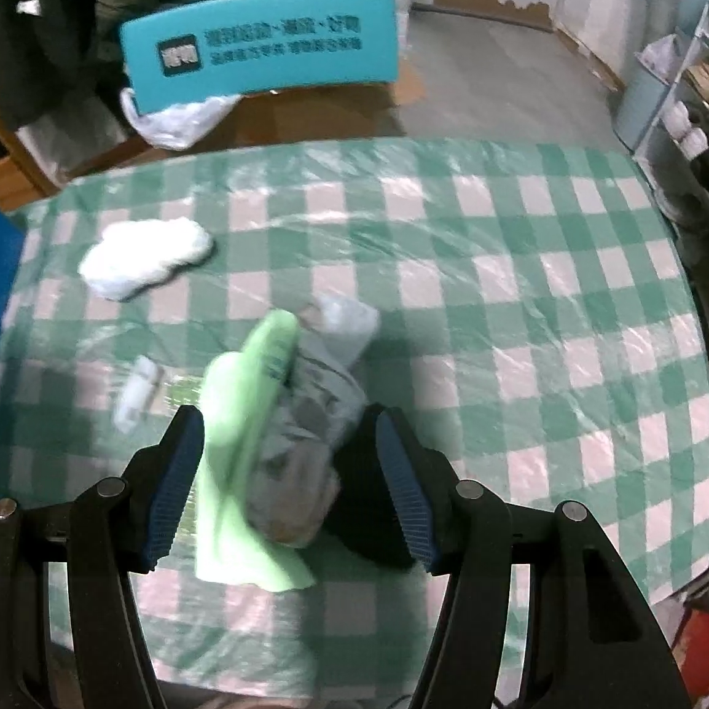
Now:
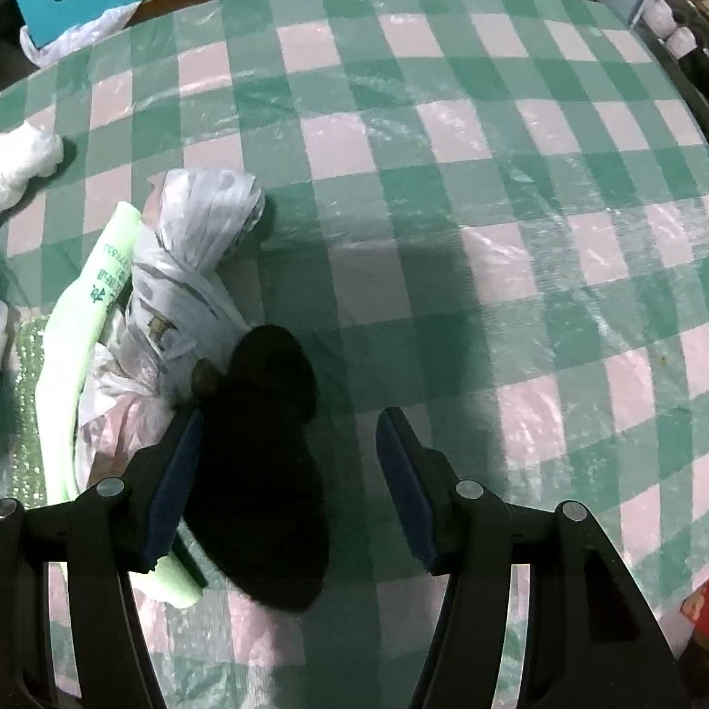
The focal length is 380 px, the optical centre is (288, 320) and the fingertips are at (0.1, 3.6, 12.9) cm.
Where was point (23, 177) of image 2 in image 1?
[179, 264]
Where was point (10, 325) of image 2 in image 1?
[158, 379]
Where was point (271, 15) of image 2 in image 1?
[377, 166]
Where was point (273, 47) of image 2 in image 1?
[379, 195]
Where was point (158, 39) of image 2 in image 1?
[289, 166]
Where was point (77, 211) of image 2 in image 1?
[221, 299]
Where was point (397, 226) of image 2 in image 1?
[454, 346]
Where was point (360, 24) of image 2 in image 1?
[440, 183]
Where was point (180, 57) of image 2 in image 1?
[307, 188]
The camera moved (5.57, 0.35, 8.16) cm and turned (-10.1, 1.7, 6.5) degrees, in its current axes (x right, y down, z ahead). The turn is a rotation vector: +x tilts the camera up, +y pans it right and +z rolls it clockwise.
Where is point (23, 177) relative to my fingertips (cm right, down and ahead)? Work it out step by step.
Match in image 1: (179, 264)
Lens distortion: too large to triangulate
Depth by eye ≈ 16.0 cm
Right of the camera ≈ -14.6 cm
Down from the camera ≈ -7.8 cm
From the fingertips = (right, down, depth) - fingertips = (-14.6, -7.8, 16.0) - (0.1, 3.6, 12.9) = (-14.7, -11.4, 3.1) cm
Would the fingertips close on that exact spot? no
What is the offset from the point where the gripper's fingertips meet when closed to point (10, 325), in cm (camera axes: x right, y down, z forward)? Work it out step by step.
Match in image 1: (158, 379)
Lens distortion: too large to triangulate
Depth by eye ≈ 16.8 cm
Right of the camera ≈ -15.3 cm
Down from the camera ≈ 0.2 cm
From the fingertips = (right, down, depth) - fingertips = (-15.3, 0.2, 16.8) - (0.1, 3.6, 12.9) = (-15.4, -3.4, 3.9) cm
Would the fingertips close on that exact spot? no
